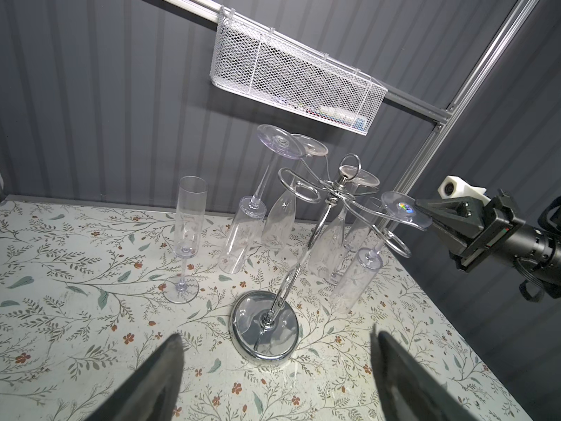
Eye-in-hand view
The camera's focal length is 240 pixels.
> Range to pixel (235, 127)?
62.6 cm
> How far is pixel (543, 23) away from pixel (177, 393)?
105.1 cm
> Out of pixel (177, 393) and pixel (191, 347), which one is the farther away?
pixel (191, 347)
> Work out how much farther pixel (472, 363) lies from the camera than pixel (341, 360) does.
11.3 cm
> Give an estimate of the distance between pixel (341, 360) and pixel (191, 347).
30.3 cm
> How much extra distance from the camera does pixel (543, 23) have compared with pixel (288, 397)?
22.1 cm
